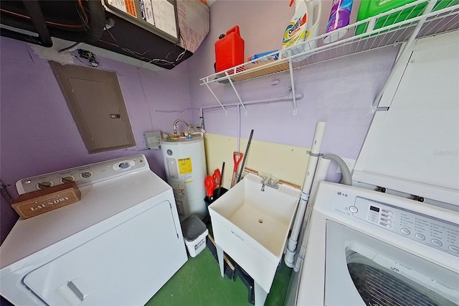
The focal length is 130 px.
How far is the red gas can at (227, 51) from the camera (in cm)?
104.6
